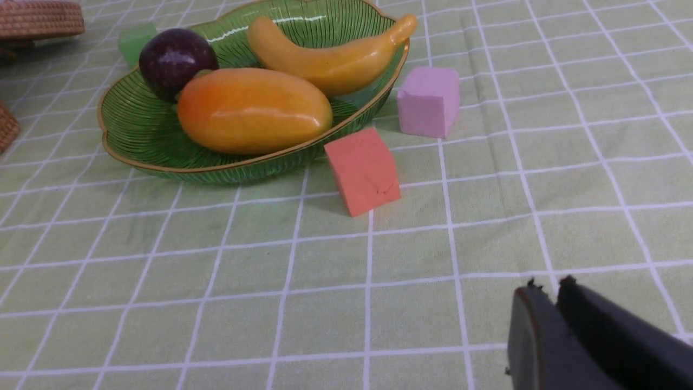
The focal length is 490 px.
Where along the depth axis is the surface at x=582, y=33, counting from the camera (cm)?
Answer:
It's about 41.1 cm away.
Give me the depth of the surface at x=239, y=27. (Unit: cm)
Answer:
47.3 cm.
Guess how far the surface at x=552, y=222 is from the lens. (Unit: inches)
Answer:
It's 10.9 in away.
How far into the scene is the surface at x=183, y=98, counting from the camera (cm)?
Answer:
Close to 34.3 cm.
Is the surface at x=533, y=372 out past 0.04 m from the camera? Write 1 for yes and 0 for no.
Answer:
1
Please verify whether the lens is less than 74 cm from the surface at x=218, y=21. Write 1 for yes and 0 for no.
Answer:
1
